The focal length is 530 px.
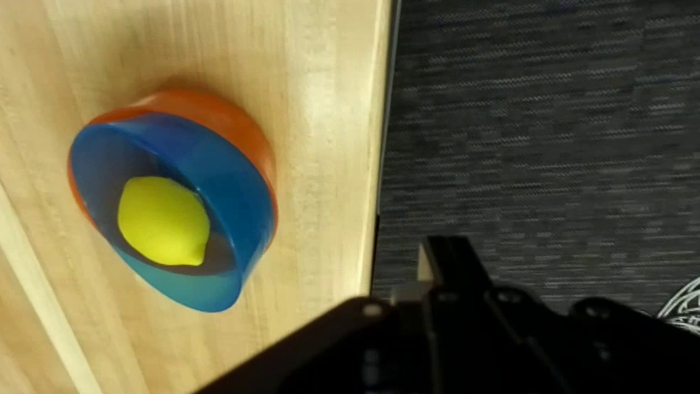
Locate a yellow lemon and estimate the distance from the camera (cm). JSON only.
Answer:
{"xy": [162, 220], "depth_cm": 29.3}

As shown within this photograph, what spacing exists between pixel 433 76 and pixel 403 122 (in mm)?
159

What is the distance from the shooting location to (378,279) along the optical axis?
73.76 inches

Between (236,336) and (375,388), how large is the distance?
34.2 cm

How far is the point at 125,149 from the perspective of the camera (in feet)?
0.927

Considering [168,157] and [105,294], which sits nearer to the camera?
[168,157]

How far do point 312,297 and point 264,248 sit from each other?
0.125 meters

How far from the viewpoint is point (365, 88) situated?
287mm

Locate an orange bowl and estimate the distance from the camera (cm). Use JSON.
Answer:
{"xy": [213, 109], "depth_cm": 28.2}

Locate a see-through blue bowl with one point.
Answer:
[231, 193]

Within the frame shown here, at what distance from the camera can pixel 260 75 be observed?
292 mm

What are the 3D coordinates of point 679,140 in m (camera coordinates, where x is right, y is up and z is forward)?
(0.862, 0.147, 1.375)

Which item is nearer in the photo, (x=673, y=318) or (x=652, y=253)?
(x=652, y=253)

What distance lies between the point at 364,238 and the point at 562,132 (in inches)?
48.03

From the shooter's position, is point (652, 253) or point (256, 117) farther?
point (652, 253)

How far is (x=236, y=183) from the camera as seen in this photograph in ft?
0.841

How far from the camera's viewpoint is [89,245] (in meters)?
0.397

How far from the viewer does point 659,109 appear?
1.338 m

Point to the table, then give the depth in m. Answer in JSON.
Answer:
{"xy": [317, 172], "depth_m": 0.325}

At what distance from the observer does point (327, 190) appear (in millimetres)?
332

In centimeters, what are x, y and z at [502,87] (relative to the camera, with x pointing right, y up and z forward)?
(39.5, 28.4, 136.6)
